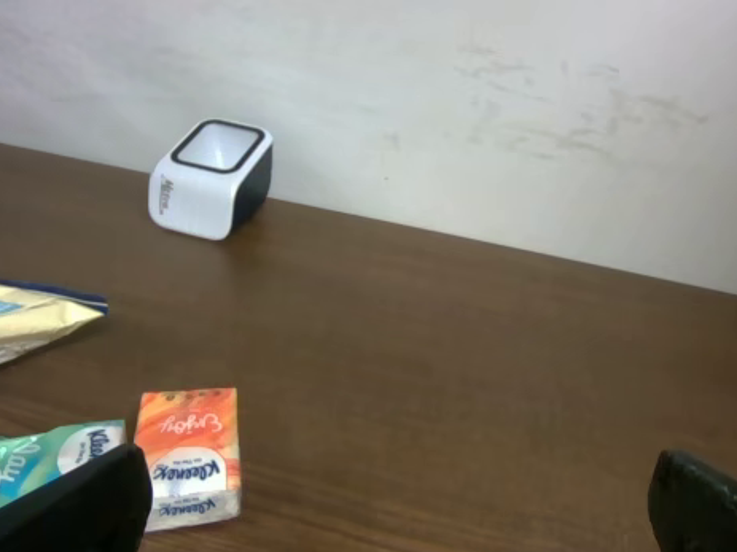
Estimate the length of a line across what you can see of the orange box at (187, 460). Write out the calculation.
Actual size ≈ 7.1 cm
Opposite edges: (184, 392), (191, 524)
Size in the image = √((191 − 184)² + (524 − 392)²) = 132 px
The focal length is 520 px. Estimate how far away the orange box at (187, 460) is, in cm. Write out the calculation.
Depth = focal length × actual size / size in the image = 520 × 7.1 / 132 = 28.0 cm
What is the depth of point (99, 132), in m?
0.631
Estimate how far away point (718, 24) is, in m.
0.483
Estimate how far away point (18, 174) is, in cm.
58.1
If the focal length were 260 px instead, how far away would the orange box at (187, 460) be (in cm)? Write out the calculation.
Depth = focal length × actual size / size in the image = 260 × 7.1 / 132 = 14.0 cm
